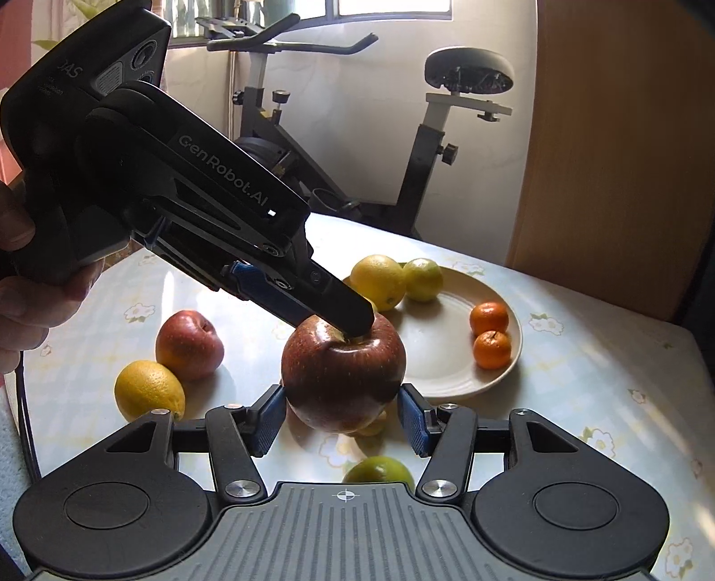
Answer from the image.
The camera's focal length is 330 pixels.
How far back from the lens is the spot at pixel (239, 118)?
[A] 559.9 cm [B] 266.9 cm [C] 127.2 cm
C
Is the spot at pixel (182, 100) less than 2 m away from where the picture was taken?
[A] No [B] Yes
B
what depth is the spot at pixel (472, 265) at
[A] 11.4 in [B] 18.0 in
B
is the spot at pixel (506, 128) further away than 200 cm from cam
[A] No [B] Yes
A
